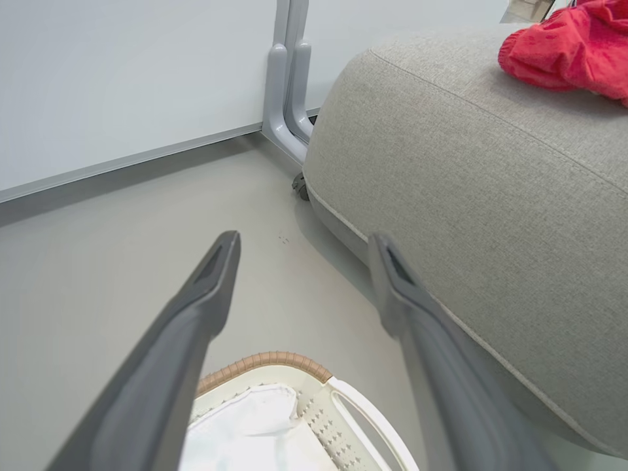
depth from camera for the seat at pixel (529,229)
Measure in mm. 301
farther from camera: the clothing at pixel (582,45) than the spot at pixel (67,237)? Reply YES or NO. NO
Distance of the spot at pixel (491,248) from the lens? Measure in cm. 32.9
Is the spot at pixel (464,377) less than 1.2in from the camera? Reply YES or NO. NO
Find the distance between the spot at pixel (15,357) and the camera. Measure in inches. 13.9
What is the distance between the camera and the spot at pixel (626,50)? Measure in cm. 27.4
